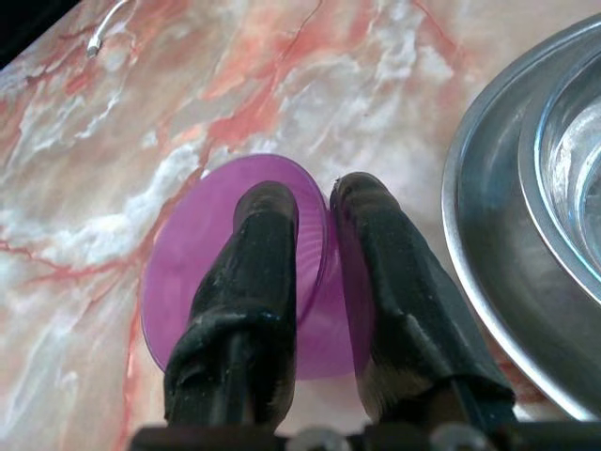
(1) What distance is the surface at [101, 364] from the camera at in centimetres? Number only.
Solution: 21.0
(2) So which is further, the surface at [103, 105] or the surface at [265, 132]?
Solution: surface at [103, 105]
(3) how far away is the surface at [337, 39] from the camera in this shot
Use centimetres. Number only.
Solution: 27.4
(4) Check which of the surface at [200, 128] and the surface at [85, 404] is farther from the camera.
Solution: surface at [200, 128]
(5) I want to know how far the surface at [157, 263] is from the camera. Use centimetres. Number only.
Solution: 14.6
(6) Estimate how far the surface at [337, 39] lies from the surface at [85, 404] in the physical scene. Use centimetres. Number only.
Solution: 27.9
